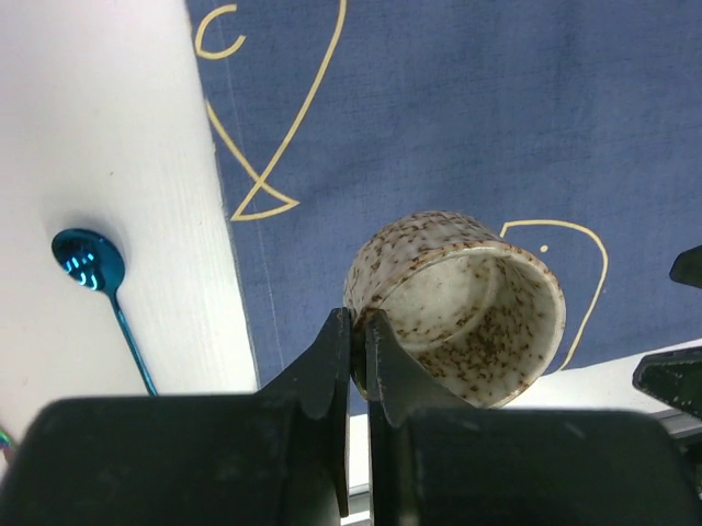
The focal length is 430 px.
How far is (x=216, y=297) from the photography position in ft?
1.073

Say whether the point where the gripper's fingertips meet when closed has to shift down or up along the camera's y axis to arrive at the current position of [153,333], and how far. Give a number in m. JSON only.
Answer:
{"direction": "down", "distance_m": 0.034}

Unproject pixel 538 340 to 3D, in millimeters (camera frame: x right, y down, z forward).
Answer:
(63, 27, 149)

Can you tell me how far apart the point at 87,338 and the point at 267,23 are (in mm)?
260

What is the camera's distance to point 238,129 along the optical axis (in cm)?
30.0

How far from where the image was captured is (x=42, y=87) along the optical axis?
0.893 ft

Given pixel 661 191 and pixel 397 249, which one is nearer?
pixel 397 249

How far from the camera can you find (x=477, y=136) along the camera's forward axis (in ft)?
1.095

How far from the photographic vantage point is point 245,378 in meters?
0.347

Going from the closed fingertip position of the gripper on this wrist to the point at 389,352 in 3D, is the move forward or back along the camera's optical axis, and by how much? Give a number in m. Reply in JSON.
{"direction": "back", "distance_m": 0.048}

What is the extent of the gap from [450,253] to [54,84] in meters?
0.290

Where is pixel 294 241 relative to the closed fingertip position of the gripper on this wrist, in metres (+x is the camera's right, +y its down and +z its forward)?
(-0.048, -0.036, 0.175)

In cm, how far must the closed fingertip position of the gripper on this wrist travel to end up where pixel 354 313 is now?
1.5

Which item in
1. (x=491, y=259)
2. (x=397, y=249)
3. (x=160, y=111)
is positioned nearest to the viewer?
(x=397, y=249)

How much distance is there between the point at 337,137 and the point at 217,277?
0.138 m

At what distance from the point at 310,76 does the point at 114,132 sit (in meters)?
0.139

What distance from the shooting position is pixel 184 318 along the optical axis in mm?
326

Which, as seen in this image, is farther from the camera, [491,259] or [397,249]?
[491,259]

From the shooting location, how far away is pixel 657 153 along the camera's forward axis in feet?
1.204

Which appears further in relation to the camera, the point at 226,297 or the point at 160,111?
the point at 226,297

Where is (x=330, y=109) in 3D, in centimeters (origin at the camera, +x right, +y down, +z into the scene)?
(-1.9, -11.2, 30.8)

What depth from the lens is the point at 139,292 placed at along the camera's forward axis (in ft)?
1.032

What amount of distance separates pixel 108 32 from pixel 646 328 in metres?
0.508

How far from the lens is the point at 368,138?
317 mm

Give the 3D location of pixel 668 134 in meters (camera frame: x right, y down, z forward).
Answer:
(0.269, -0.112, 0.365)

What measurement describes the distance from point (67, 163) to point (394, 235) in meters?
0.255

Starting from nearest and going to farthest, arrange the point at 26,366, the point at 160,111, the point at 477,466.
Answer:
the point at 477,466, the point at 160,111, the point at 26,366
